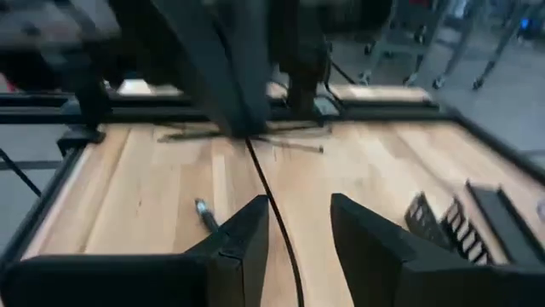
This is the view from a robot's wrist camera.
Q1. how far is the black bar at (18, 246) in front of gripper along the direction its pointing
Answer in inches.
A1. 5.0 in.

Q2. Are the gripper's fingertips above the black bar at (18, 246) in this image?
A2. Yes.

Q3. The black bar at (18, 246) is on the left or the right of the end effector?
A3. Left.

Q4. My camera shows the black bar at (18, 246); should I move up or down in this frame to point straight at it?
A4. Down.

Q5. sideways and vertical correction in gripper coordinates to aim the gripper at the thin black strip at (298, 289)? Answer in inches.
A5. Right: 0.6 in; down: 6.4 in.

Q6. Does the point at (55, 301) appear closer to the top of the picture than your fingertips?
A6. No.

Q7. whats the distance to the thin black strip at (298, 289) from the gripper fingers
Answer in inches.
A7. 7.8 in.

